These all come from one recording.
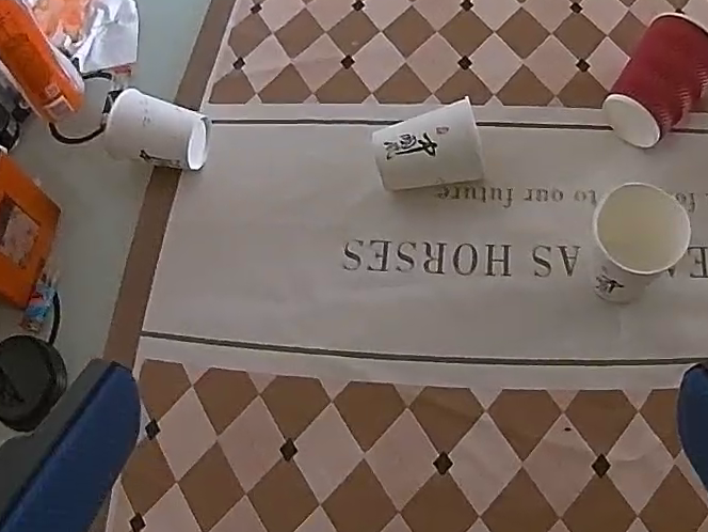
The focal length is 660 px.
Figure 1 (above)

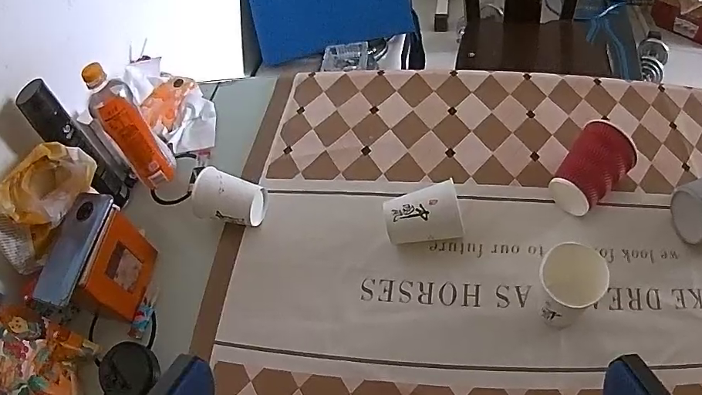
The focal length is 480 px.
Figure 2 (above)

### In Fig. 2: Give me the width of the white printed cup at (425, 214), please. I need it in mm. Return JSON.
{"result_mm": 86}

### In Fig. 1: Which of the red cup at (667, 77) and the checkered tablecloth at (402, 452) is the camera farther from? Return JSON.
{"result": "red cup"}

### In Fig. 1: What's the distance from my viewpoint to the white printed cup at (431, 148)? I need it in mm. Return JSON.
{"result_mm": 532}

